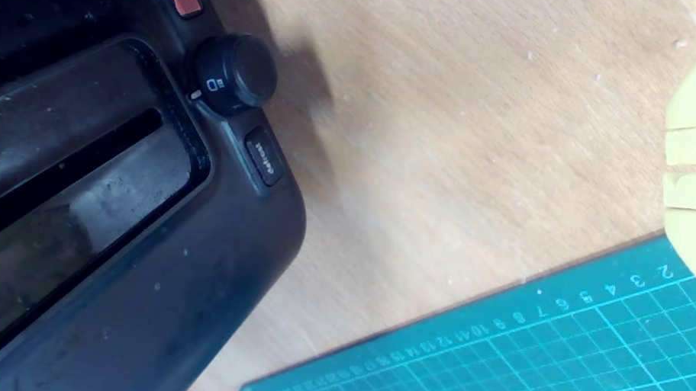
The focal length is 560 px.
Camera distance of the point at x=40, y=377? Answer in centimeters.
20.0
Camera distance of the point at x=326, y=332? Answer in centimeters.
43.8
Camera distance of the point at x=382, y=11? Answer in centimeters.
28.6
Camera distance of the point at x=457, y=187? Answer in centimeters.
31.9
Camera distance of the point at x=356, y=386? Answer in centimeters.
45.3
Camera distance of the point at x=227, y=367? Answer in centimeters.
52.8
